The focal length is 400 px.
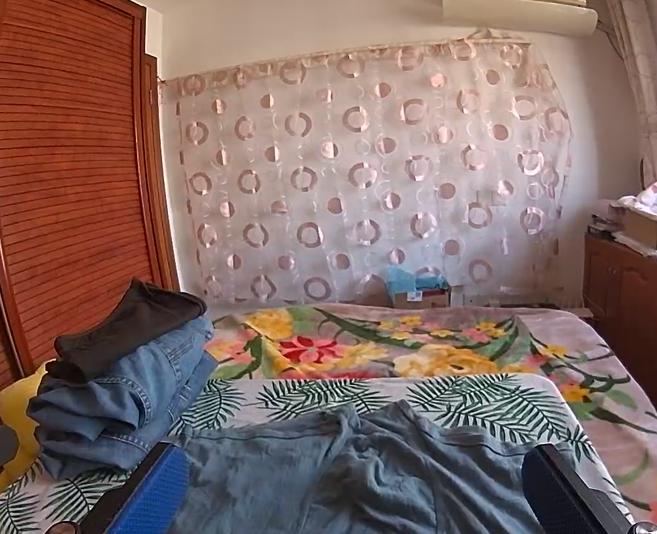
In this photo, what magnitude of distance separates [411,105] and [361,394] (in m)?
1.927

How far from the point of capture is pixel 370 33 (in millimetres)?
2004

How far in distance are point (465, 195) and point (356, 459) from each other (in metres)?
1.956

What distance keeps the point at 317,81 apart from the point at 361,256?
1.022m

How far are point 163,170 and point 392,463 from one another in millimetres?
2445

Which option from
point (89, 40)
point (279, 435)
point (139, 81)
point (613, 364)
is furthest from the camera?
point (139, 81)

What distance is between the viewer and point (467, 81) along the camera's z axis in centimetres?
193.3

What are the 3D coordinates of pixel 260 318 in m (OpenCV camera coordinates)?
(-0.250, 0.186, 1.469)

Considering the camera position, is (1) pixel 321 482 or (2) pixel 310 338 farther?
(2) pixel 310 338

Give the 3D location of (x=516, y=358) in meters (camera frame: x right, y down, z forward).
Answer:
(0.534, 0.247, 1.044)

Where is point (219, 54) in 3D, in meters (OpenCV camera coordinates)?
(-0.669, -1.328, 2.185)

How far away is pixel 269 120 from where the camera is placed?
2179 mm

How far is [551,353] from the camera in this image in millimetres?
1030

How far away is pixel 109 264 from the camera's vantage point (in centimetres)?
117.7

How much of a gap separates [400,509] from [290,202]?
6.827 feet

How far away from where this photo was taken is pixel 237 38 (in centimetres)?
215.1

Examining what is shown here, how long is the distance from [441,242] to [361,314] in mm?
821

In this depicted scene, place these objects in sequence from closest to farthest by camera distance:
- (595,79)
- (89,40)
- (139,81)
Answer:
(89,40) → (139,81) → (595,79)

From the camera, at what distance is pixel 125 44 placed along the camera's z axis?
3.991 feet

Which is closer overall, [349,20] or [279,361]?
[279,361]

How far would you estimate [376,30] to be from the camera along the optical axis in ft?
6.540

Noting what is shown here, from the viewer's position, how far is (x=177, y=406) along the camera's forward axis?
43.0 cm

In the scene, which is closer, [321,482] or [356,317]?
[321,482]
